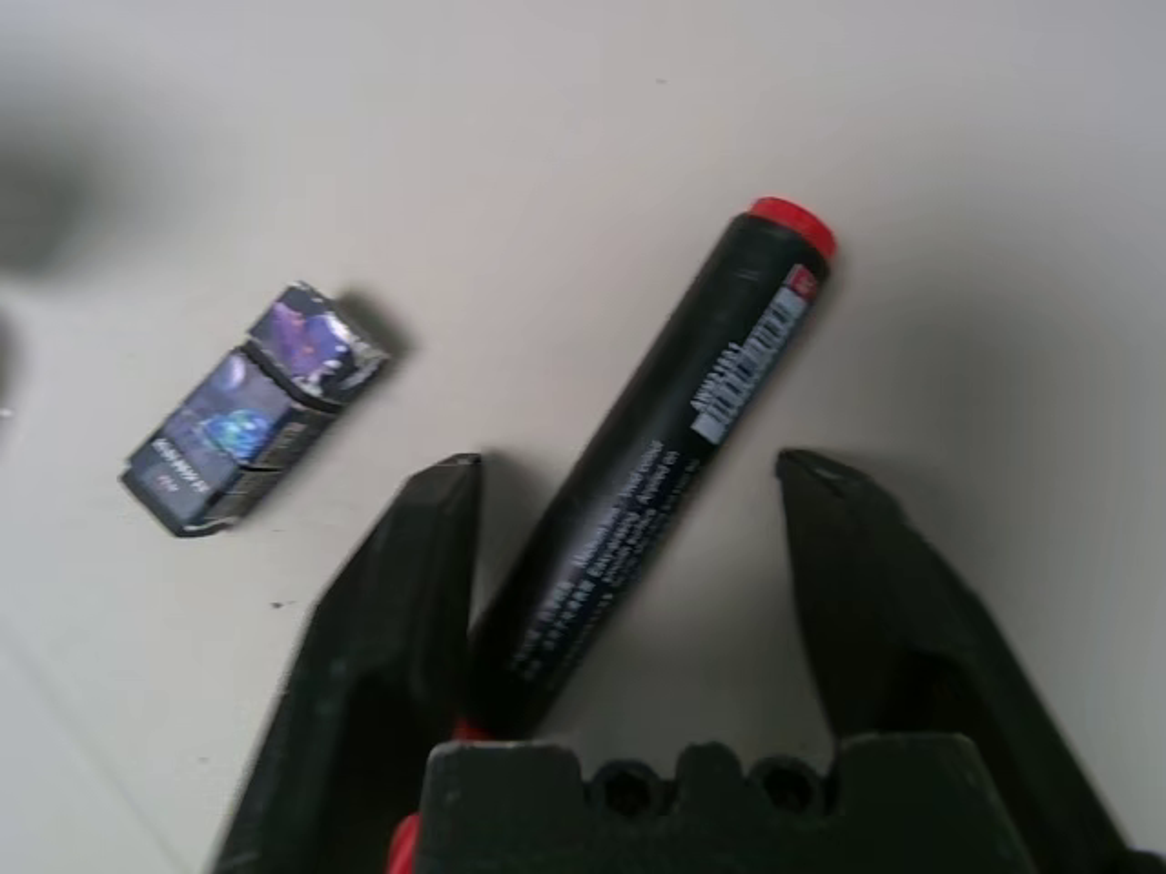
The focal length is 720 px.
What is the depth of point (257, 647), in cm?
12.1
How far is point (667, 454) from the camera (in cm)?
10.9
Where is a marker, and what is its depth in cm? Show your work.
Location: (656, 456)
Opposite edges: (479, 727), (807, 213)
Apparent size = √((807 − 479)² + (727 − 213)²) = 610 px
Real size ≈ 9.4 cm
Depth = focal length × real size / apparent size = 720 × 9.4 / 610 = 11.1 cm
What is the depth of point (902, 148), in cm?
11.8
